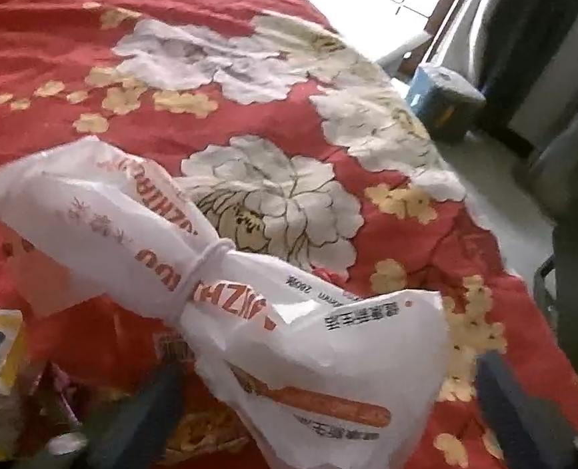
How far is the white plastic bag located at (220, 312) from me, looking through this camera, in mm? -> Approximately 107 millimetres.
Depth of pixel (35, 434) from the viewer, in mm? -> Approximately 109 millimetres.
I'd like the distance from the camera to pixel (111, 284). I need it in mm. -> Its depth is about 113 millimetres.
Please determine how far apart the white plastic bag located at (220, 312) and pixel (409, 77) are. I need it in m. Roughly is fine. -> My estimate is 2.12 metres.
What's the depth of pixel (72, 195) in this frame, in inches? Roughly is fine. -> Looks like 4 inches.
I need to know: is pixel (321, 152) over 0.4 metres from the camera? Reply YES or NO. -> NO
